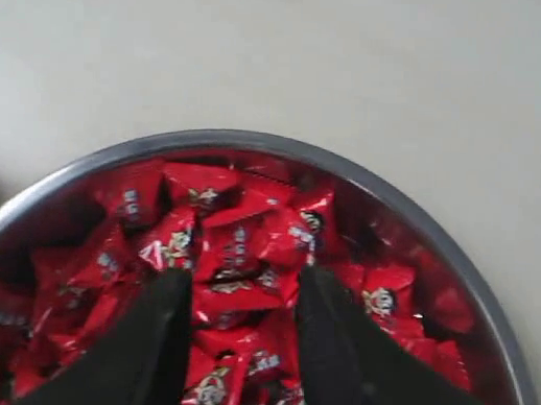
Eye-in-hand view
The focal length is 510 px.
Operator: Find the distance between point x=521, y=10 and point x=177, y=218.
A) 8.7 inches B) 17.2 inches
Robot: A) 8.7 inches
Operator: Tell me how far into the scene point x=17, y=1 sits, measured from the camera.
A) 9.6 inches B) 5.0 inches
Robot: A) 9.6 inches
Operator: Give the 3D distance separating point x=467, y=187 and point x=39, y=307.
A) 7.7 inches B) 4.9 inches C) 12.1 inches D) 3.1 inches
Robot: A) 7.7 inches
Operator: Please tell me the depth of point x=467, y=187 as seen from the camera.
A) 10.0 inches B) 5.3 inches C) 18.8 inches D) 35.2 inches
Robot: A) 10.0 inches
Operator: How far are point x=17, y=1 and point x=291, y=382 from each other?
A) 18.3 inches B) 39.0 inches C) 8.6 inches D) 4.0 inches
Robot: C) 8.6 inches
Operator: I wonder if point x=521, y=10 is further away from the camera than point x=177, y=218.
A) Yes B) No
Robot: A) Yes
Operator: What is the depth value of point x=39, y=307?
A) 1.3 inches B) 4.2 inches C) 7.6 inches D) 2.4 inches
Robot: C) 7.6 inches
Operator: how far away is point x=188, y=134 from the camera in this shot
A) 33.9 inches B) 16.3 inches C) 7.8 inches
Robot: C) 7.8 inches
